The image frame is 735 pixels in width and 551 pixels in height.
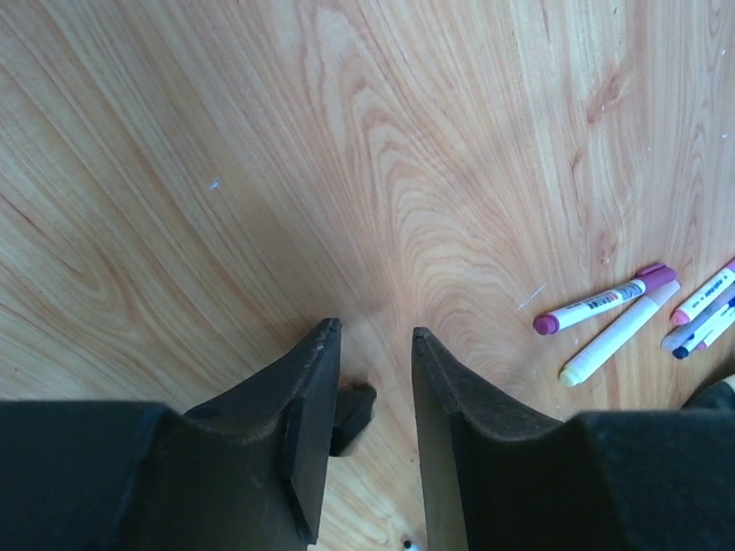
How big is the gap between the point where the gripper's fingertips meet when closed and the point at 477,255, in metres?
0.062

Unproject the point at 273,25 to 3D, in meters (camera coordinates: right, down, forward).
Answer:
(-0.024, -0.062, 0.108)

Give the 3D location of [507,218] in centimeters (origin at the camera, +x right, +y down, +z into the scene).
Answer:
(5.5, -2.6, 18.8)

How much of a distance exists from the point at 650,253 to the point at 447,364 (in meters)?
0.247

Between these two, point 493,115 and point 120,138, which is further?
point 493,115

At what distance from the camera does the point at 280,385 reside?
0.091 metres

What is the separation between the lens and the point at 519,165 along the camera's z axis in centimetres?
18.1

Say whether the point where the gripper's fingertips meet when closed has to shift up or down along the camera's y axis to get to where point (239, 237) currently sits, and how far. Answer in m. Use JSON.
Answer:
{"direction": "up", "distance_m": 0.030}

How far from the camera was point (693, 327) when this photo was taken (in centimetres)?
37.4

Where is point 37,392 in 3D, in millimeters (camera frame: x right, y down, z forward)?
(-80, 27, 105)

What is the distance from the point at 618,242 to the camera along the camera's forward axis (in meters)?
0.257

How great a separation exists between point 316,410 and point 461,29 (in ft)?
0.403

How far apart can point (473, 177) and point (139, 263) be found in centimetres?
11.6

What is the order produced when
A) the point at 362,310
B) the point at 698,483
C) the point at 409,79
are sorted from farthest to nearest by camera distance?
the point at 362,310 > the point at 409,79 > the point at 698,483

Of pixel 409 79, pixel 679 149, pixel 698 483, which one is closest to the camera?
pixel 698 483

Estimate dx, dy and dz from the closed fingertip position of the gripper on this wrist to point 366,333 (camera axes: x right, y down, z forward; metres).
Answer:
(-0.002, 0.001, 0.014)

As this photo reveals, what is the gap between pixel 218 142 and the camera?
110mm

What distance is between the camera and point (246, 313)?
0.131 m

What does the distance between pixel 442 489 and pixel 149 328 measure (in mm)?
83

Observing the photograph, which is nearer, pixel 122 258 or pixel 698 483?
pixel 698 483

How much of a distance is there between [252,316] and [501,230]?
0.110 metres

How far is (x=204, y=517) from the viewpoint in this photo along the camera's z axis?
4.9 cm

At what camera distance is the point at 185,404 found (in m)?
0.130

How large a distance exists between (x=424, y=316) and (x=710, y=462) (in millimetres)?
146

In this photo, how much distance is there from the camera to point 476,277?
18.9 cm

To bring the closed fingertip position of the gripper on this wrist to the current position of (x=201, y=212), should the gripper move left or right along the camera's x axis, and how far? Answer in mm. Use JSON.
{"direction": "left", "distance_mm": 43}

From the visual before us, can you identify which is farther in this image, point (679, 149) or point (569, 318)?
point (679, 149)
